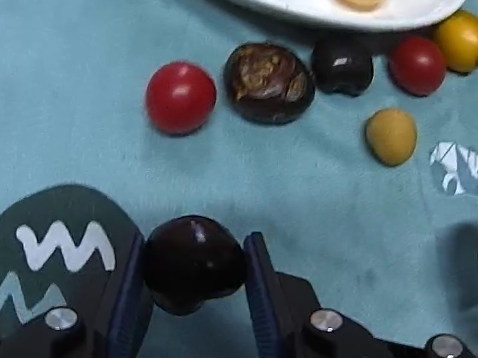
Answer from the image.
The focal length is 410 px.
Q1. Suppose the dark purple plum and the small tan fruit at (390, 136) swapped spots. In the image, which side of the small tan fruit at (390, 136) would the dark purple plum then be on: left or right? Answer in JSON.
A1. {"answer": "right"}

Q2. After the small tan fruit at (390, 136) and the dark purple plum trade places, the dark purple plum ends up on which side of where it started in the image, right or left? Answer in JSON.
A2. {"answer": "right"}

Q3. As a shutter curtain closes across the frame starting from the right, which is hidden last, the red tomato at (179, 97) or the yellow-orange fruit at (461, 42)? Answer in JSON.
A3. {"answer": "the red tomato"}

